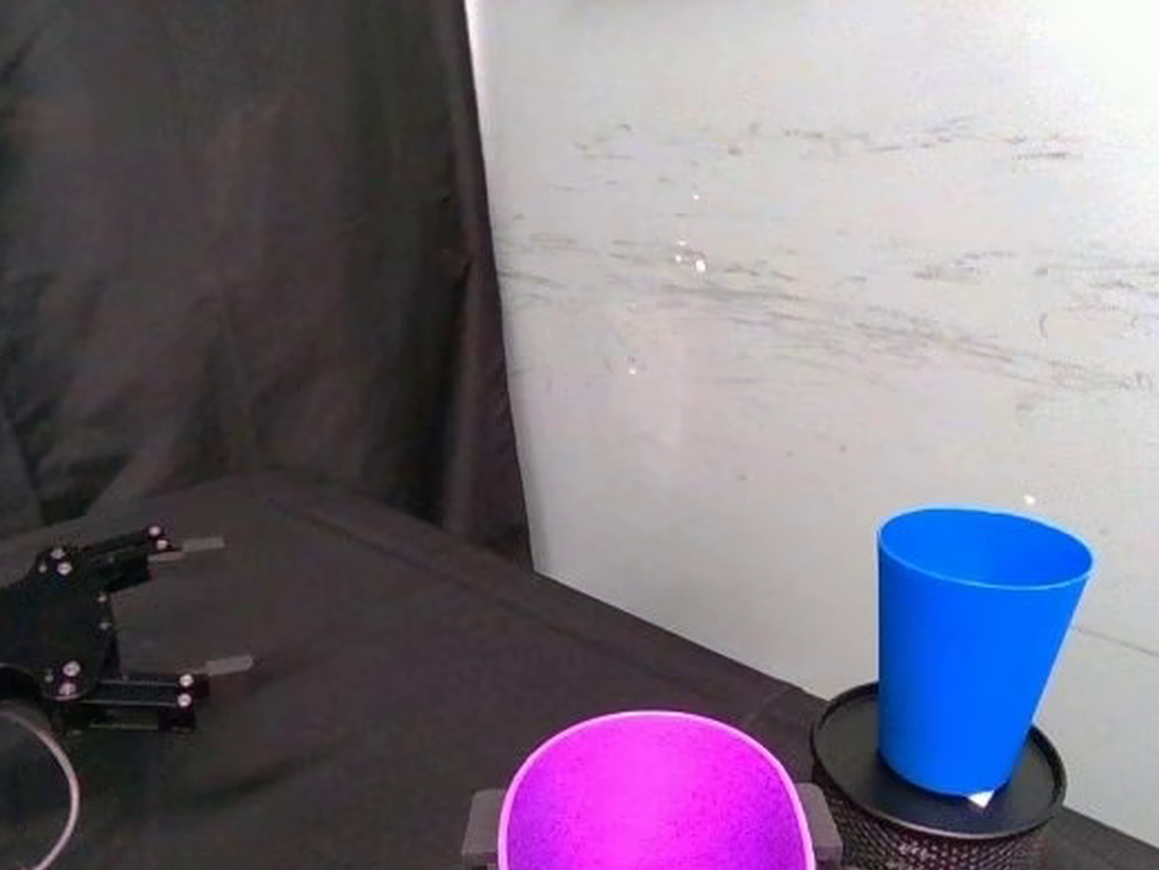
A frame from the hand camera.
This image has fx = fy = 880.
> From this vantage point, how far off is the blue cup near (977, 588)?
24.8 centimeters.
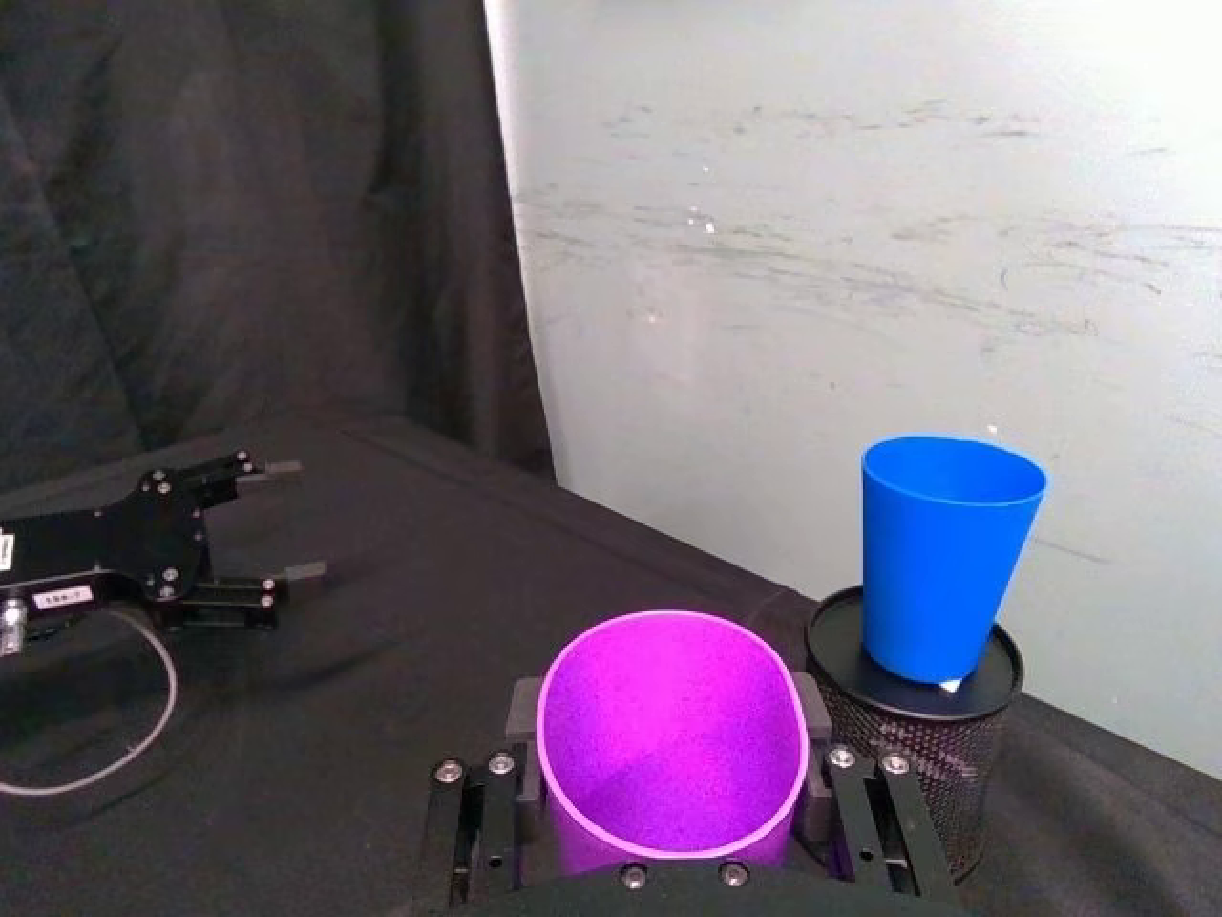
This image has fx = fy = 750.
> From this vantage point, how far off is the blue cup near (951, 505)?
24.7 centimeters.
